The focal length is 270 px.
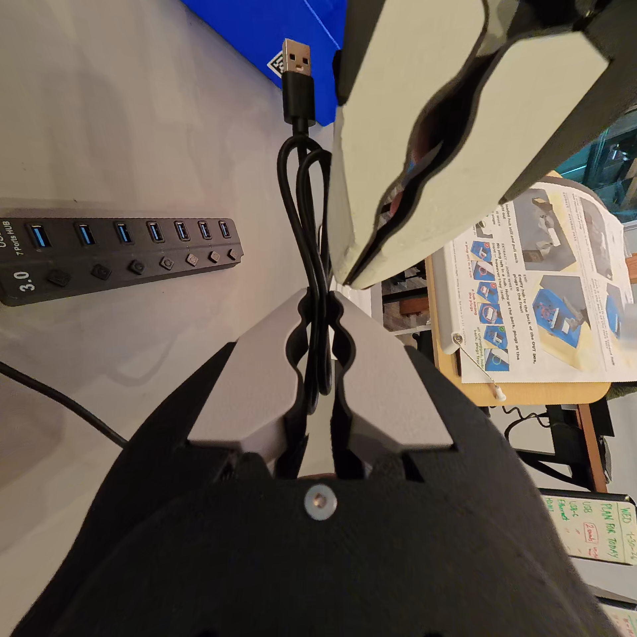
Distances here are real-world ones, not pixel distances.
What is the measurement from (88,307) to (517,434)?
14.655 ft

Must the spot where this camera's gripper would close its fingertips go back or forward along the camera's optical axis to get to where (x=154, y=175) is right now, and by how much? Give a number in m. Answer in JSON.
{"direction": "forward", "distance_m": 0.085}

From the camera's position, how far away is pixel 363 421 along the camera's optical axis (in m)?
0.068

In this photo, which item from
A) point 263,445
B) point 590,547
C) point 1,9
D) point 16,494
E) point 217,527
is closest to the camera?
point 217,527

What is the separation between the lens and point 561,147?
0.268ft

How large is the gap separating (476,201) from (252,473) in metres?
0.103

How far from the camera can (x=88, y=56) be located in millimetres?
210

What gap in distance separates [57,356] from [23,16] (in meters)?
0.233

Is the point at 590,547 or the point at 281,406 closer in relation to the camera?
the point at 281,406

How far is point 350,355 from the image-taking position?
0.091 metres

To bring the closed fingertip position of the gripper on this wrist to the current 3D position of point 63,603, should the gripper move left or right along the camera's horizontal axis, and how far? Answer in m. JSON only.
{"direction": "left", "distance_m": 0.040}

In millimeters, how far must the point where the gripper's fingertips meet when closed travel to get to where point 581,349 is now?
383

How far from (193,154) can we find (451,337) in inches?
13.36

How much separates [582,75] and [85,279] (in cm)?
25.0

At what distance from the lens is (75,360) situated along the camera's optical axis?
0.180 m

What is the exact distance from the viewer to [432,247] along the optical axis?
0.098 meters

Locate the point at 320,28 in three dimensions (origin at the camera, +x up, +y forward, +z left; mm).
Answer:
(338, 312, -2)

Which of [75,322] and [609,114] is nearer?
[609,114]

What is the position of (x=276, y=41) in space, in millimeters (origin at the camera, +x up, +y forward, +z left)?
(339, 327, 51)

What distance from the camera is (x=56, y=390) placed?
17.1cm

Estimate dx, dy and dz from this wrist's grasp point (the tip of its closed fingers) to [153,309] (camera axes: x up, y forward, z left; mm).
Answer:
(-7, 70, 138)

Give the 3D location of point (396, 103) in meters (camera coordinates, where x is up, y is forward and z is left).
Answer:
(0.063, 0.078, -0.023)

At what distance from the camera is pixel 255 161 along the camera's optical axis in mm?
340

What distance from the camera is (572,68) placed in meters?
0.075

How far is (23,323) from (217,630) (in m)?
0.213

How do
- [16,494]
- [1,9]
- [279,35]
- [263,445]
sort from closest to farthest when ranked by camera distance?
[263,445]
[16,494]
[1,9]
[279,35]

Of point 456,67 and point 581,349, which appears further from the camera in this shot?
point 581,349
